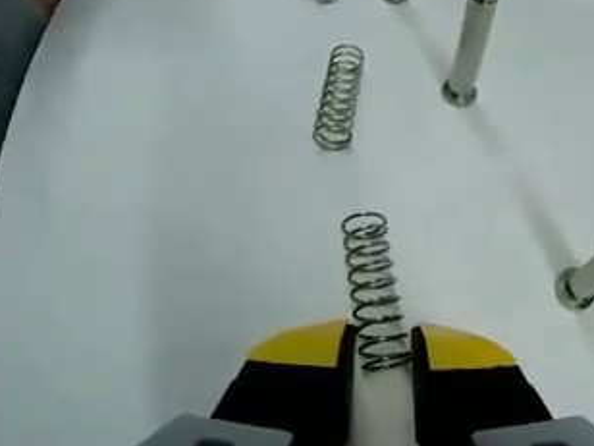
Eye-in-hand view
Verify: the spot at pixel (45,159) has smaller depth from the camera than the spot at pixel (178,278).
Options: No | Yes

No

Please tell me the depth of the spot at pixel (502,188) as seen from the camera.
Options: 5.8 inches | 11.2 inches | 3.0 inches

5.8 inches

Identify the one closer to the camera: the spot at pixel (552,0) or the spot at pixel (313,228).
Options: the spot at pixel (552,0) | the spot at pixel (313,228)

the spot at pixel (313,228)

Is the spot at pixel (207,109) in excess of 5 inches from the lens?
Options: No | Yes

Yes

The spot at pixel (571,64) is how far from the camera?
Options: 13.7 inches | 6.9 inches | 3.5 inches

6.9 inches

